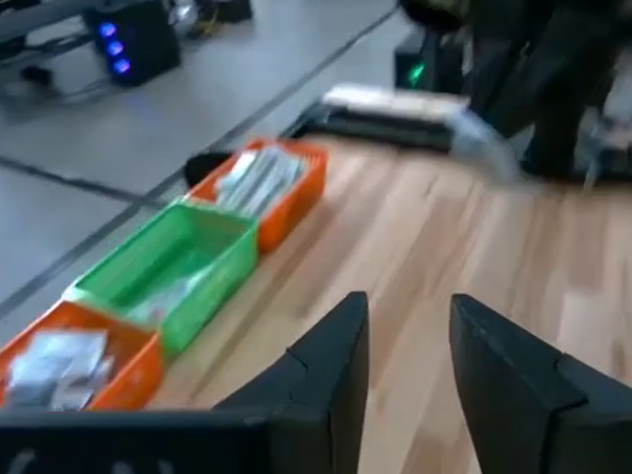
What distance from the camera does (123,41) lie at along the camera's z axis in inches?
125.20

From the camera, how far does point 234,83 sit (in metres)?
3.209

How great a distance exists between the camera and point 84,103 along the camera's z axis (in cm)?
320.4

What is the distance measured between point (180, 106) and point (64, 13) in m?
0.981

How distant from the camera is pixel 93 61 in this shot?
3765 millimetres

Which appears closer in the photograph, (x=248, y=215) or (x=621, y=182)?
(x=248, y=215)

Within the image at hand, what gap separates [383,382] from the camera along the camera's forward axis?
0.380 meters

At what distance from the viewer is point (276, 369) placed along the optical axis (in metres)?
0.070

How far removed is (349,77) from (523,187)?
269.7cm

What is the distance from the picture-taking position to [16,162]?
265.6 centimetres

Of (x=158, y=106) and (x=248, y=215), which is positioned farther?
(x=158, y=106)

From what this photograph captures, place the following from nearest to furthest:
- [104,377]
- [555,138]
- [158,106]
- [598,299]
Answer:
[104,377], [598,299], [555,138], [158,106]

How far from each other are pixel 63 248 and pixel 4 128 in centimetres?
147.6

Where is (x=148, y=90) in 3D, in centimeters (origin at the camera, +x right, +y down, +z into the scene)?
(-112.0, -99.4, 327.5)

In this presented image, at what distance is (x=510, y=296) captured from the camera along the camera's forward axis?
1.401 feet

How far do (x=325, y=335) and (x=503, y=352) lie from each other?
30mm

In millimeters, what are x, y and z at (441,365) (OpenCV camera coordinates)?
(108, 109, 383)

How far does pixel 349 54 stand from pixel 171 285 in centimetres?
324.1

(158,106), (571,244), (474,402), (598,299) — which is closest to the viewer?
(474,402)

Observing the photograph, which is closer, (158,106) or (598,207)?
(598,207)

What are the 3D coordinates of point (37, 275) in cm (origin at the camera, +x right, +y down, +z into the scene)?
(-106.0, 14.8, 190.0)

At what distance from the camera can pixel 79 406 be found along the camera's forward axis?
357 millimetres

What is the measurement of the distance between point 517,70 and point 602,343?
28.3 cm
